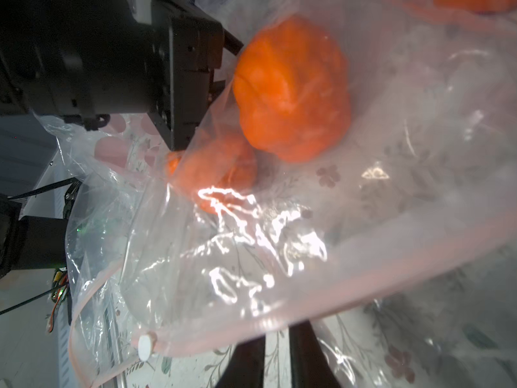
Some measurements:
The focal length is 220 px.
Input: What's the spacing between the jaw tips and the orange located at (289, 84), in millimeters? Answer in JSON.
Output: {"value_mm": 97}
